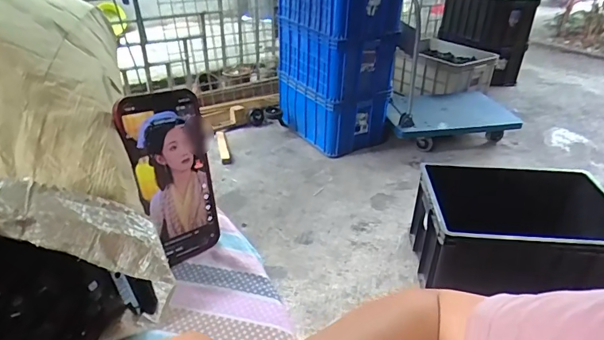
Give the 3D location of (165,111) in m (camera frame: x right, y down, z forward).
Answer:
(-0.123, -0.053, 0.380)

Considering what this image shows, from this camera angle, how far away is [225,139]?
8.006ft

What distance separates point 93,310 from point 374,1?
2.033 m

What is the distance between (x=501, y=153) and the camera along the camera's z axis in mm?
2453

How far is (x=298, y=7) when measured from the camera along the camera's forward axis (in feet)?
7.436

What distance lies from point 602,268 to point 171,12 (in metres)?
2.550

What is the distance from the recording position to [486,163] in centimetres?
243.7

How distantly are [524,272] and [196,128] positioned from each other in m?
1.183

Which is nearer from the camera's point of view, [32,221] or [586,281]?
[32,221]

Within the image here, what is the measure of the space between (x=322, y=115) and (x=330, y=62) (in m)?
0.326

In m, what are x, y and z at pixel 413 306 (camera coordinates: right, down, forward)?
(0.094, 0.115, 0.346)

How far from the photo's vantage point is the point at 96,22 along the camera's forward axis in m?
0.645

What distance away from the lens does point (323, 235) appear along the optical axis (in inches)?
68.03

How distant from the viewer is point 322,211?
186.8 cm

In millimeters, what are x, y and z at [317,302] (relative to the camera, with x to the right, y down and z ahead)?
(54, 448, 1399)

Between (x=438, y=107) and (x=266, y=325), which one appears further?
(x=438, y=107)

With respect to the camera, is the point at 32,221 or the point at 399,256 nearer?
the point at 32,221

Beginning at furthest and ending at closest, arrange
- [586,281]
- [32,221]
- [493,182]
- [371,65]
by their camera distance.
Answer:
[371,65] → [493,182] → [586,281] → [32,221]

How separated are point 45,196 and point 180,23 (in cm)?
264.5

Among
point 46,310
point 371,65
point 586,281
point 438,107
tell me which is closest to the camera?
point 46,310

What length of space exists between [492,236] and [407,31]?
164.4 centimetres

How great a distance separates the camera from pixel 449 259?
1246 millimetres

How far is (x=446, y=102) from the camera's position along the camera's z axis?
8.454ft
